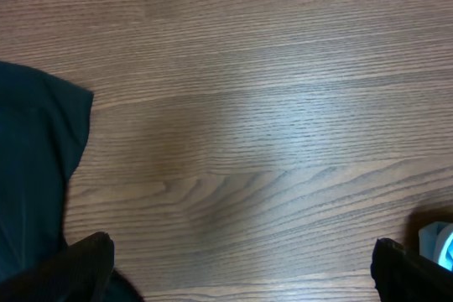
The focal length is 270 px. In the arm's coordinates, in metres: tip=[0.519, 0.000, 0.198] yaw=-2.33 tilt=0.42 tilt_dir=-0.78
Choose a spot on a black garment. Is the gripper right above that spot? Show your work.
Black garment: pixel (31, 106)
Where the gripper would land: (240, 176)
Offset right in the picture ≈ -0.217 m
Offset up in the picture ≈ 0.071 m
Picture right, in the arm's axes = (cos(yaw), sin(yaw)) = (cos(-2.33), sin(-2.33)) = (-0.688, -0.725)
Picture up, in the arm's axes = (-sin(yaw), cos(yaw)) = (0.725, -0.688)
Move = offset right · picture right + offset up · picture up = -0.217 · (-0.688, -0.725) + 0.071 · (0.725, -0.688) = (0.201, 0.108) m
Target = tip + move = (0.519, 0.000) + (0.201, 0.108) = (0.720, 0.108) m
Distance to move = √(0.201² + 0.108²) = 0.228 m
Lined up (within 0.02 m)? 0.228 ≥ 0.02, so no
